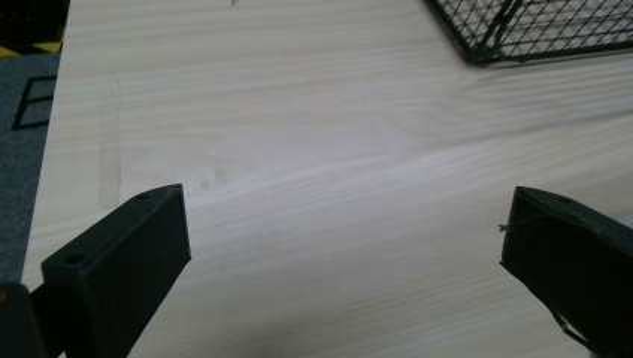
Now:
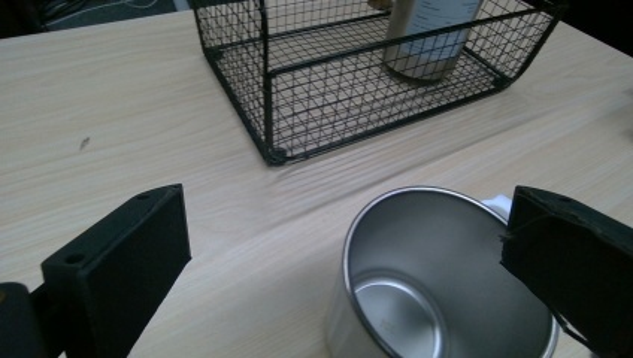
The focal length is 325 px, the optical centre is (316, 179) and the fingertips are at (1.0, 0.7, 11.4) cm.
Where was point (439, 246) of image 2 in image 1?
out of view
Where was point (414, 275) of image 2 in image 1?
out of view
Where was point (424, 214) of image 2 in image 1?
out of view
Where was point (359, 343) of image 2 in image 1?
out of view
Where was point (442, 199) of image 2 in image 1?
out of view
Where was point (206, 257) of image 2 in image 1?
[395, 157]
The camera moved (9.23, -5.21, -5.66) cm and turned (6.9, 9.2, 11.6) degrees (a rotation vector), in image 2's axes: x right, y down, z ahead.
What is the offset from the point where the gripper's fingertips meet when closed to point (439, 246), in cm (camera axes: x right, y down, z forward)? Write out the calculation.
In image 1: out of view, so can't triangulate
Depth by eye ≈ 18.6 cm
Right of the camera = (x − centre x) × depth ÷ focal length = (439 − 316) × 18.6 ÷ 325 = 7.0 cm
Down from the camera = (y − centre y) × depth ÷ focal length = (246 − 179) × 18.6 ÷ 325 = 3.8 cm
Offset = (right, down, depth) − fingertips = (7.0, 3.8, 18.6) − (1.0, 0.7, 11.4) = (6.0, 3.1, 7.2) cm
Between the fingers? no
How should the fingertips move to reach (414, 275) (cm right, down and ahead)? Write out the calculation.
In image 1: out of view, so can't triangulate
Depth by eye ≈ 21.4 cm
Right of the camera = (x − centre x) × depth ÷ focal length = (414 − 316) × 21.4 ÷ 325 = 6.5 cm
Down from the camera = (y − centre y) × depth ÷ focal length = (275 − 179) × 21.4 ÷ 325 = 6.3 cm
Offset = (right, down, depth) − fingertips = (6.5, 6.3, 21.4) − (1.0, 0.7, 11.4) = (5.5, 5.6, 10.0) cm
Between the fingers? no
